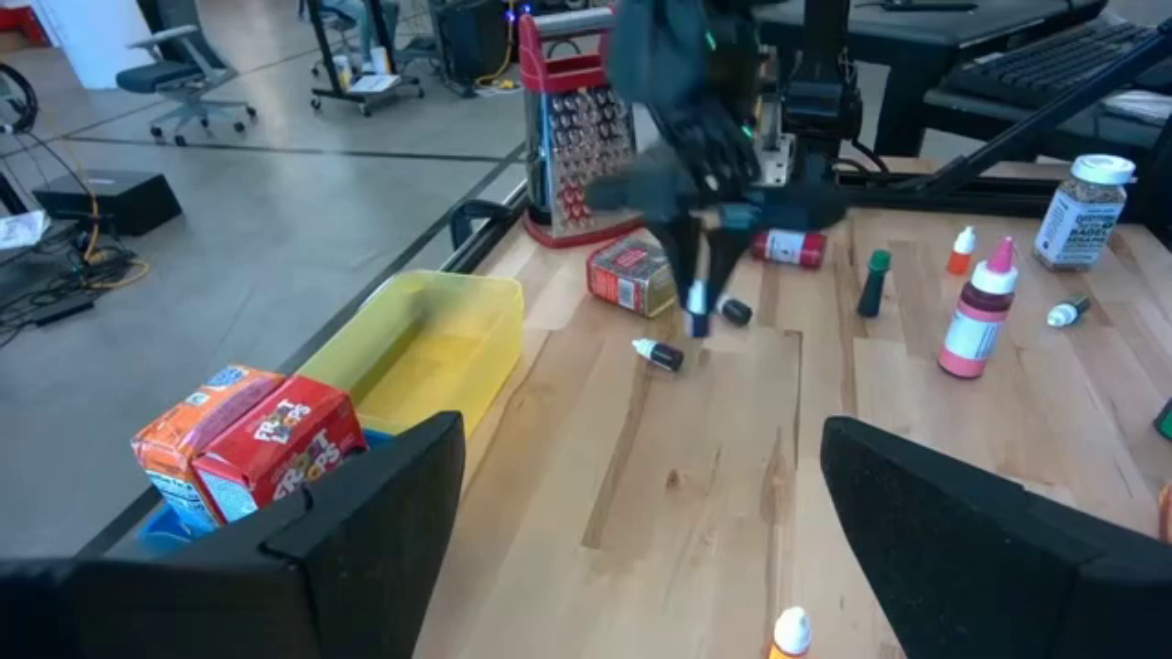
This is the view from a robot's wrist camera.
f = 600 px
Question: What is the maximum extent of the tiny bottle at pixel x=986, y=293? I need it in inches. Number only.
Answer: 4.0

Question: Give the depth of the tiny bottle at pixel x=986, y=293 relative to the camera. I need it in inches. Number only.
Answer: 15.4

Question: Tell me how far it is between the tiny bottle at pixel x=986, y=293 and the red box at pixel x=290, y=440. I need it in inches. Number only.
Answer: 17.1

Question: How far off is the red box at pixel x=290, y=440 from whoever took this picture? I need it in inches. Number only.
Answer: 12.0

